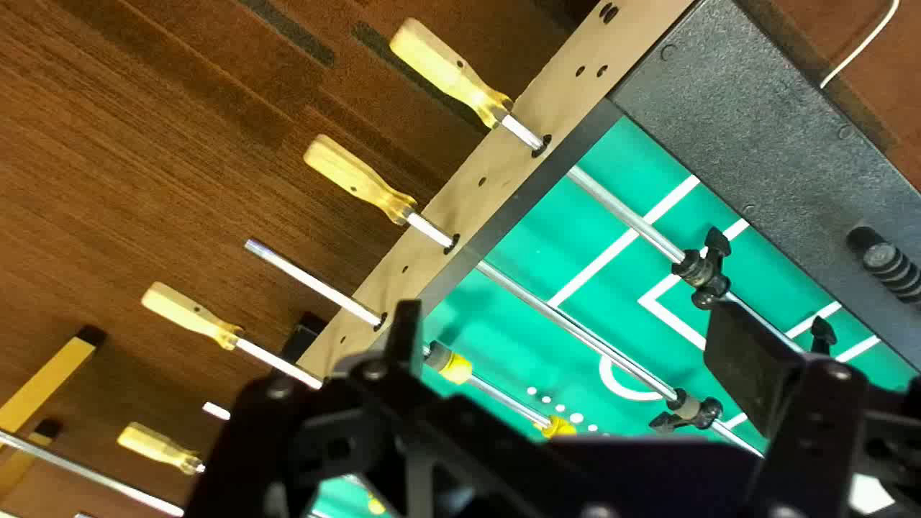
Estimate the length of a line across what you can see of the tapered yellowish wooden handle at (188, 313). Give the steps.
Actual size ~ 11.9 cm
Edge pixels: (146, 291), (237, 339)
Apparent size = sqrt((237 - 146)**2 + (339 - 291)**2) = 103 px
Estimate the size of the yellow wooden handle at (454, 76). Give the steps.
Actual size ~ 12.2 cm
Edge pixels: (398, 30), (503, 117)
Apparent size = sqrt((503 - 398)**2 + (117 - 30)**2) = 136 px
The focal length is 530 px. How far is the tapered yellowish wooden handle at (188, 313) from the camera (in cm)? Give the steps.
Depth = focal length * actual size / apparent size = 530 * 11.9 / 103 = 61.2 cm
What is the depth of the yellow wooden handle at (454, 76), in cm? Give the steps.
Depth = focal length * actual size / apparent size = 530 * 12.2 / 136 = 47.5 cm
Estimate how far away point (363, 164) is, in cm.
55.6
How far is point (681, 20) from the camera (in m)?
0.427
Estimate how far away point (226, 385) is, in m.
1.996
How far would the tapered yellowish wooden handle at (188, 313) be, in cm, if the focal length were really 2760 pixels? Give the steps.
Depth = focal length * actual size / apparent size = 2760 * 11.9 / 103 = 318.9 cm
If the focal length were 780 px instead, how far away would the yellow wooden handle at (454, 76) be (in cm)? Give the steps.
Depth = focal length * actual size / apparent size = 780 * 12.2 / 136 = 70.0 cm
